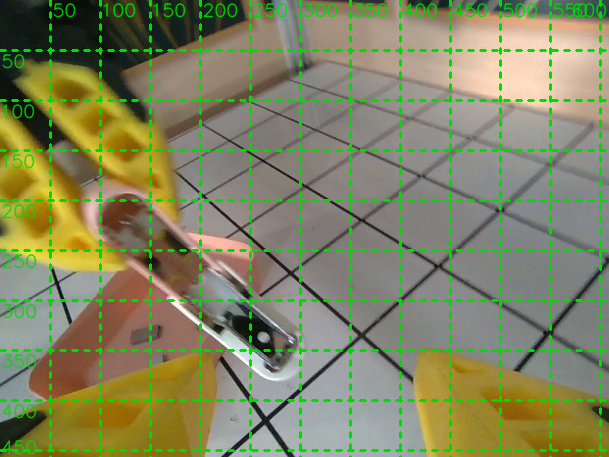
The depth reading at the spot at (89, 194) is 4.9 inches.
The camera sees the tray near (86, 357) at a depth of 13.1 inches.
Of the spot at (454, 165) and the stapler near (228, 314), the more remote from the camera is the spot at (454, 165).
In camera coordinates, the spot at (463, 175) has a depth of 17.1 inches.
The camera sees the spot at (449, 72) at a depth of 22.6 inches.
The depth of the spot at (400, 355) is 11.6 inches.
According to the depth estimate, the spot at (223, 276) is 6.6 inches from the camera.
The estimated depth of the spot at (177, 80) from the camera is 27.2 inches.
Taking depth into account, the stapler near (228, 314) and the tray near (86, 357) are 9.6 inches apart.
